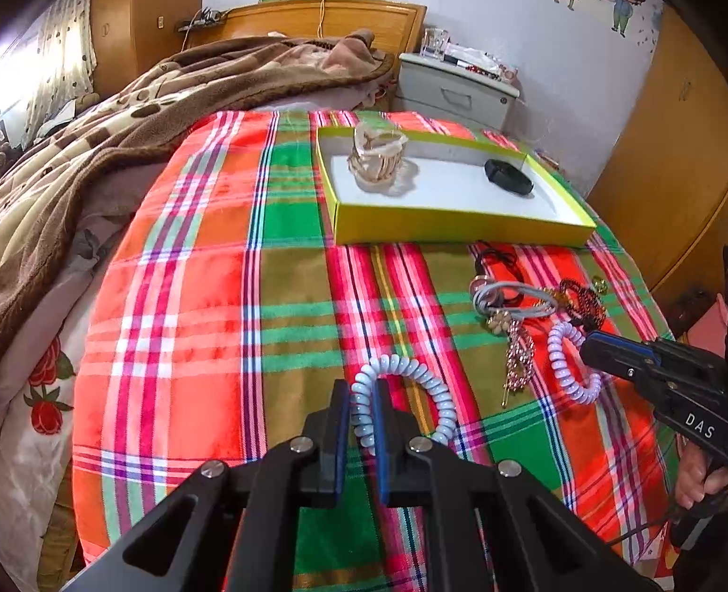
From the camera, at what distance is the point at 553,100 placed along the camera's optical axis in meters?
0.899

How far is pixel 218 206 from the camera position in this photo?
0.210m

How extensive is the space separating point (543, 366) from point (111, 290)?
11.76 inches

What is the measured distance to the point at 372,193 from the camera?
9.44 inches

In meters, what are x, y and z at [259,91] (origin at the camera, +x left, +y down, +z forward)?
(0.206, -0.416, 0.451)

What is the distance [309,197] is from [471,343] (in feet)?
0.555

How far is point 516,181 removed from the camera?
11.14 inches

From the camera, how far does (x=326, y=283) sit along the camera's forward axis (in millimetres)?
176

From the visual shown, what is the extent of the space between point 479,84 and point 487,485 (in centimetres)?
103.0

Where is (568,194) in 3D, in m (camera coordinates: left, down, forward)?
(-0.242, -0.124, 0.267)

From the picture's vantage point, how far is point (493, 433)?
0.430 ft

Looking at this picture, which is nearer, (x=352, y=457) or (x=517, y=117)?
(x=352, y=457)

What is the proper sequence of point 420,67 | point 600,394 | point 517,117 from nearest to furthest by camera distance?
1. point 600,394
2. point 420,67
3. point 517,117

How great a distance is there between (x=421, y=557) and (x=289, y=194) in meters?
0.263

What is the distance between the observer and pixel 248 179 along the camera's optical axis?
0.238 m

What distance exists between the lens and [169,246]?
176mm

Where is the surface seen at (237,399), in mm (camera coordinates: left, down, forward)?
(61, 50, 125)

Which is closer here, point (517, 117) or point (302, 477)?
point (302, 477)

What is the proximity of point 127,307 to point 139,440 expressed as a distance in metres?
0.087

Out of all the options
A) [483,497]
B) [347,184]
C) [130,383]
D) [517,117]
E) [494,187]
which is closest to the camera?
[483,497]

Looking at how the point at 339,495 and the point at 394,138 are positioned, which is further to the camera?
the point at 394,138

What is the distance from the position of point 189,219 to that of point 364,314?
161mm

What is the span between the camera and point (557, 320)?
0.623ft
